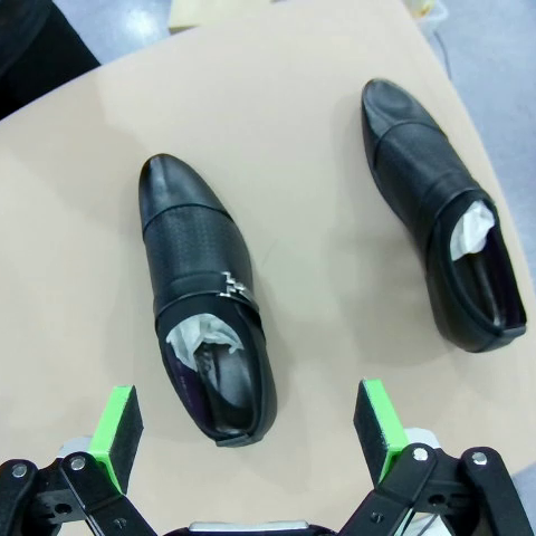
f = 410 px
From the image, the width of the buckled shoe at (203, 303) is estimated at 3.0 inches.
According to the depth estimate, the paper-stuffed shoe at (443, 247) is 11.1 inches from the camera.
